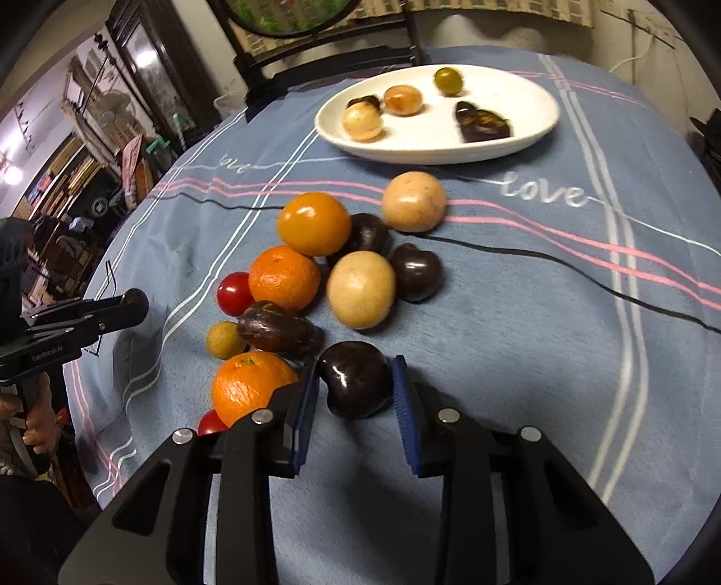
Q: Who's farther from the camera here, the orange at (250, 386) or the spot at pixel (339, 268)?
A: spot at pixel (339, 268)
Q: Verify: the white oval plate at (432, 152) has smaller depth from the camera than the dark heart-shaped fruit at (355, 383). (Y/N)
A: N
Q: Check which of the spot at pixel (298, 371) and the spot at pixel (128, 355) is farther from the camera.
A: spot at pixel (128, 355)
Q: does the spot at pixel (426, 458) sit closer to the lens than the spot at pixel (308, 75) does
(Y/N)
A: Y
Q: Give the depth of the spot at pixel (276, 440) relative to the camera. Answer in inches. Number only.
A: 2.8
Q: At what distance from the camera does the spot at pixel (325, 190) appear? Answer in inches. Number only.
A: 9.1
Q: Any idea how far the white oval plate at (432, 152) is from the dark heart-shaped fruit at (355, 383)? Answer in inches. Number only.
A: 6.1
